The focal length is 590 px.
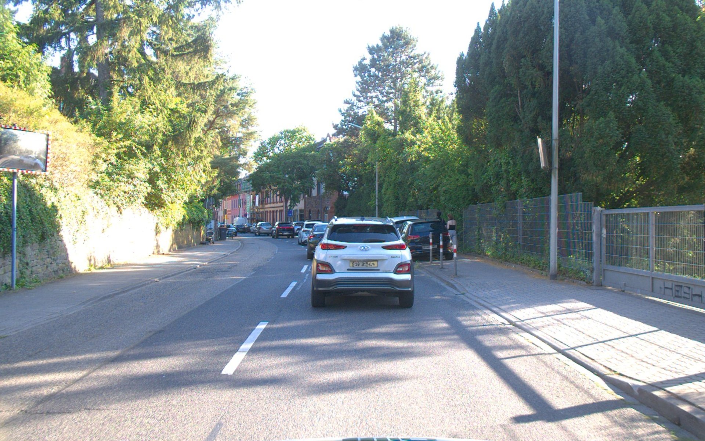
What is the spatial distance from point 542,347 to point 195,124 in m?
17.7

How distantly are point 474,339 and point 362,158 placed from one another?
4078 centimetres

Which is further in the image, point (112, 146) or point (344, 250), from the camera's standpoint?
point (112, 146)

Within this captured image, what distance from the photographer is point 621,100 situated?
544 inches

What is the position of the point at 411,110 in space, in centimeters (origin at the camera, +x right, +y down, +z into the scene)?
(354, -669, 3925)

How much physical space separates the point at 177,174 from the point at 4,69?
10.2 meters

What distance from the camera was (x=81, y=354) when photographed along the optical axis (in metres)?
7.06

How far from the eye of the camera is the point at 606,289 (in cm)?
1178

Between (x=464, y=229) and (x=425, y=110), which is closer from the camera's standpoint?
(x=464, y=229)

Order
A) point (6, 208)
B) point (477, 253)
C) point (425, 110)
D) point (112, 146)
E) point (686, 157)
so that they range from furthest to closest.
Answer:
point (425, 110) > point (477, 253) > point (112, 146) > point (686, 157) > point (6, 208)

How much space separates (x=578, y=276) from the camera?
13.3 meters

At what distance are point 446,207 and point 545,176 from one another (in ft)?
40.5

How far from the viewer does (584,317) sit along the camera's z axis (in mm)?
9150

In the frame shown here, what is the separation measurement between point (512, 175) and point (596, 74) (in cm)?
422

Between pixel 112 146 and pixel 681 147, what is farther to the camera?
pixel 112 146

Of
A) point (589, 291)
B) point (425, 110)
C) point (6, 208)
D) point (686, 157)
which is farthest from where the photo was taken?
point (425, 110)

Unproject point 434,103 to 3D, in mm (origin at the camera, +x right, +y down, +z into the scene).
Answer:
(5146, -7331, 40113)

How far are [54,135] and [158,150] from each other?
329 inches

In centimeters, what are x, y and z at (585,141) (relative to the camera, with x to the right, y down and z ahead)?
(525, -165, 1368)

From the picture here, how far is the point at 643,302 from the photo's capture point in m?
10.0

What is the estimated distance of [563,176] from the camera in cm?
1648

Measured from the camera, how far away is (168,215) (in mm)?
27819

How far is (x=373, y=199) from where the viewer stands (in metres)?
47.8
